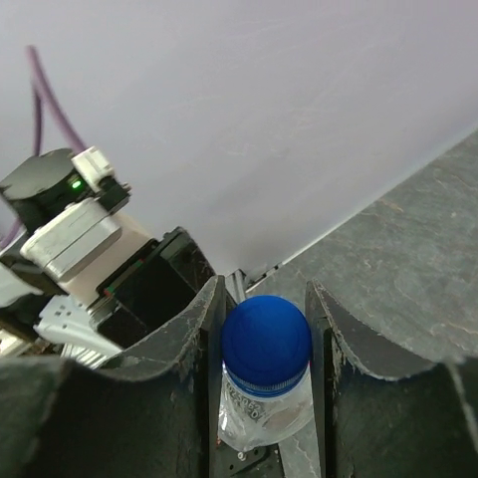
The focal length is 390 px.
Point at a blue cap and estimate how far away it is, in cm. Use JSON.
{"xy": [266, 336], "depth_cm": 12.3}
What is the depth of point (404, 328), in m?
0.506
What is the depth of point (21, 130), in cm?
62.2
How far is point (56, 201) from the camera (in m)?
0.259
